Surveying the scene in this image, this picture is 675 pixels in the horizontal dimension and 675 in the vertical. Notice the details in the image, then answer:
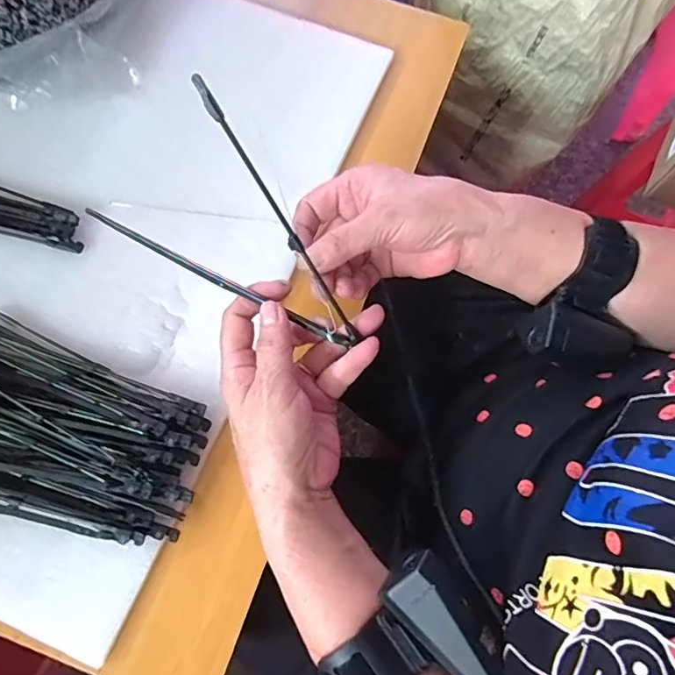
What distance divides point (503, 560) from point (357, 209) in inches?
9.73

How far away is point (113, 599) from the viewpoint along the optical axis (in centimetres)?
32.0

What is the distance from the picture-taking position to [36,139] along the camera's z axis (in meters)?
0.429

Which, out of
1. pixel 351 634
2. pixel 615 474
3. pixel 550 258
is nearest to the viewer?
pixel 615 474

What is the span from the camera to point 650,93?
1.104 meters

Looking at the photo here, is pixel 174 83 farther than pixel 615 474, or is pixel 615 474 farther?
pixel 174 83

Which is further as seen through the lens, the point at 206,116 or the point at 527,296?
the point at 206,116

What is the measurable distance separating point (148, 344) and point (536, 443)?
288 millimetres

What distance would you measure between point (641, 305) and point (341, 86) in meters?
0.325

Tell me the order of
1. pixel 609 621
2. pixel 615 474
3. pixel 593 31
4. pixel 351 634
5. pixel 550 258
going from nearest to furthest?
pixel 609 621 → pixel 615 474 → pixel 351 634 → pixel 550 258 → pixel 593 31

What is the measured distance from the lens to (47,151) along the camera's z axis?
429 mm

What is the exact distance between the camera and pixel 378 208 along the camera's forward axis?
32.9 cm

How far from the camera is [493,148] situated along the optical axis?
712mm

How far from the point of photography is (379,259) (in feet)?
1.271

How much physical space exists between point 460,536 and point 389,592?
0.099 meters

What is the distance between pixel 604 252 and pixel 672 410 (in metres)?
0.135

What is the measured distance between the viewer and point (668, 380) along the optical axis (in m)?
0.271

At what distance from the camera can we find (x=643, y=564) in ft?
0.684

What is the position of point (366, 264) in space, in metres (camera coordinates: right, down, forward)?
(0.021, -0.054, 0.386)

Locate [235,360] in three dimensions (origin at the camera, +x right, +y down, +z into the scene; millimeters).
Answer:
(-65, 15, 323)

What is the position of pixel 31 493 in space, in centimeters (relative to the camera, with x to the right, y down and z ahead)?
(-20.5, 10.4, 33.0)

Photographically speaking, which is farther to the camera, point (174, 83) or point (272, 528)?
point (174, 83)

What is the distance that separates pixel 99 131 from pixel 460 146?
48.3cm
